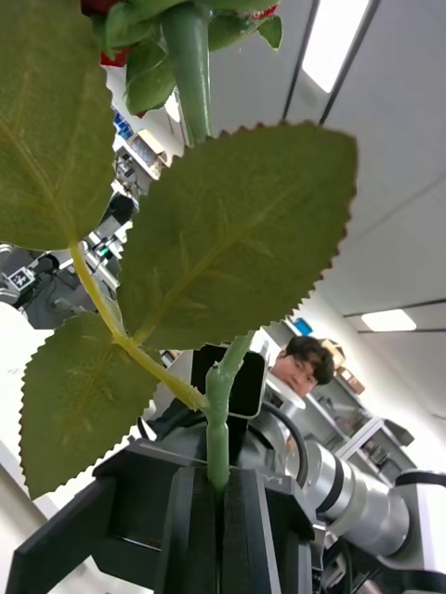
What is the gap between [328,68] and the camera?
220.2 centimetres

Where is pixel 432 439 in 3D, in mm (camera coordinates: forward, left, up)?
(5408, -3171, -2138)

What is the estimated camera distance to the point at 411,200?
111.17 inches

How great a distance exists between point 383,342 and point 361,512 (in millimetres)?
5522

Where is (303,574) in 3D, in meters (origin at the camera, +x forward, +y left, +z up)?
(0.153, -0.035, -0.118)

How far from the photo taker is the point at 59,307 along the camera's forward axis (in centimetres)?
380.7

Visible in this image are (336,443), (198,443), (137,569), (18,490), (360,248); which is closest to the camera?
(137,569)

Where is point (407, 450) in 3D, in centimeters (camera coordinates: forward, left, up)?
(537.6, -277.6, -229.1)

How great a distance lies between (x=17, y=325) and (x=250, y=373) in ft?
2.776

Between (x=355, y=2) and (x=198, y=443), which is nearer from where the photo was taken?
(x=198, y=443)

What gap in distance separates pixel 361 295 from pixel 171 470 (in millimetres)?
5080

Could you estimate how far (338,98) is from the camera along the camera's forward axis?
8.754ft

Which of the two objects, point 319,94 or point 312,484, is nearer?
point 312,484

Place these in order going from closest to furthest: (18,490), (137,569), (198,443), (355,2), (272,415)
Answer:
(137,569) → (198,443) → (272,415) → (18,490) → (355,2)

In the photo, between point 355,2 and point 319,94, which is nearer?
point 355,2

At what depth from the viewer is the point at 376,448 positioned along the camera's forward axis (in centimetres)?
537.6

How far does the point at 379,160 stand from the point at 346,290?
2672mm

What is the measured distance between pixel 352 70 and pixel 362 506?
8.950ft

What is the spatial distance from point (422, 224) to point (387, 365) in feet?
10.983

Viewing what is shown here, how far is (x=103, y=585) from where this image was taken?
501 mm

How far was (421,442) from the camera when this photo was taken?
540.8cm

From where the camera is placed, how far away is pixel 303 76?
9.223 ft

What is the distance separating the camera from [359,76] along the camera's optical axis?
236.3 cm
